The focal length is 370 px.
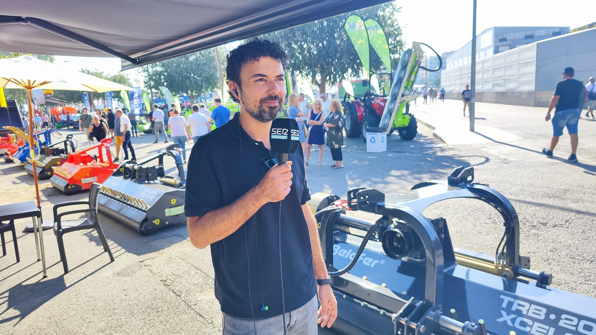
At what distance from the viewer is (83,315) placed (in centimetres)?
359

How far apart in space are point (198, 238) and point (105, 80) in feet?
21.7

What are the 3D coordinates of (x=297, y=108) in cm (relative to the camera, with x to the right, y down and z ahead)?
(0, -158, 983)

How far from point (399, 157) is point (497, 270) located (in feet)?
24.9

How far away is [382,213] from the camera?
265 centimetres

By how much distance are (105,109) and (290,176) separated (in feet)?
80.7

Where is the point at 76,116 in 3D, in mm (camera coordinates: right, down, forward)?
(-22513, -5225, 37531)

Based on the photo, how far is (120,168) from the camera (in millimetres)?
9086

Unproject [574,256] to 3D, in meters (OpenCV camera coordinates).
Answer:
(3.07, 0.98, 4.10)

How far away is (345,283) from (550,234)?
326 centimetres

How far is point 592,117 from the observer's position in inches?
636

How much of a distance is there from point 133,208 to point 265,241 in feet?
17.2

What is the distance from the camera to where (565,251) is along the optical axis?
13.8 feet

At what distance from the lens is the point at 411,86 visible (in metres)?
12.4

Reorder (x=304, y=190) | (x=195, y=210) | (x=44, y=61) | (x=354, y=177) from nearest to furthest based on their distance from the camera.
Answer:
1. (x=195, y=210)
2. (x=304, y=190)
3. (x=44, y=61)
4. (x=354, y=177)

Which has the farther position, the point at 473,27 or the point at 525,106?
the point at 525,106

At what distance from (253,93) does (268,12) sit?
1006 mm

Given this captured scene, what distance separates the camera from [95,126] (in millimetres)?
12727

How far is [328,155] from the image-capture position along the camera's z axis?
11938 millimetres

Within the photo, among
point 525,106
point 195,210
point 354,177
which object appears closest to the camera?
point 195,210

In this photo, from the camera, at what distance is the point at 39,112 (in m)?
34.6

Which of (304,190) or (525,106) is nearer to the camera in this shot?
(304,190)

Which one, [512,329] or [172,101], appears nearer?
[512,329]
